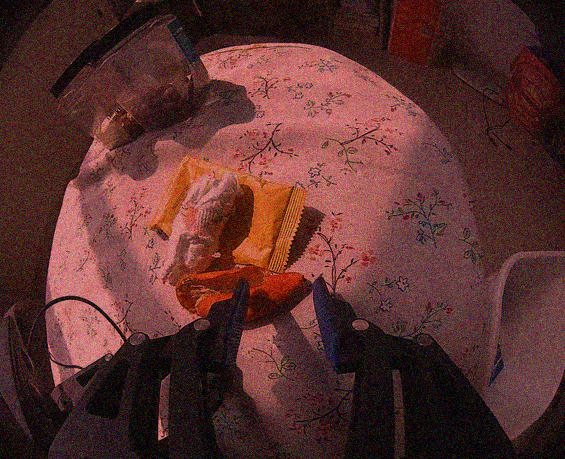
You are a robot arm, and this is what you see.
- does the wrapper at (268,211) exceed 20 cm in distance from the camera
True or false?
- False
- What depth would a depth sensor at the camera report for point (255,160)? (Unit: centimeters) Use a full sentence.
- In this image, the depth of point (255,160) is roughly 17.9 cm.
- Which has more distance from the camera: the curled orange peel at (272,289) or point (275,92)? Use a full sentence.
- Comparing how far point (275,92) and the curled orange peel at (272,289) are from the camera, the farther is point (275,92).
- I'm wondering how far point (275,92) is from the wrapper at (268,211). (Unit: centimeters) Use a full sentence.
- As the crow flies, the wrapper at (268,211) to point (275,92) is 15.1 cm.
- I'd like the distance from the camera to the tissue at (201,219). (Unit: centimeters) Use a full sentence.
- The tissue at (201,219) has a depth from the camera of 13.5 cm.
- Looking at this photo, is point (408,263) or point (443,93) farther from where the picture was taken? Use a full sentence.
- Of point (408,263) and point (443,93), the camera is farther from point (443,93).
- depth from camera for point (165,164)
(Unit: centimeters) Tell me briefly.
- The depth of point (165,164) is 20.2 cm.
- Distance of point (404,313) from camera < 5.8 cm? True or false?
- False
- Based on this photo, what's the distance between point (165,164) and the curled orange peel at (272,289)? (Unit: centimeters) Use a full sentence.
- A string stretched from point (165,164) to the curled orange peel at (272,289) would measure 17.6 cm.
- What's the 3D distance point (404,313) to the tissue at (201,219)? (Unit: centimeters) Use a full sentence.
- The straight-line distance between point (404,313) and the tissue at (201,219) is 14.8 cm.
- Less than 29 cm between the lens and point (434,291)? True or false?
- True
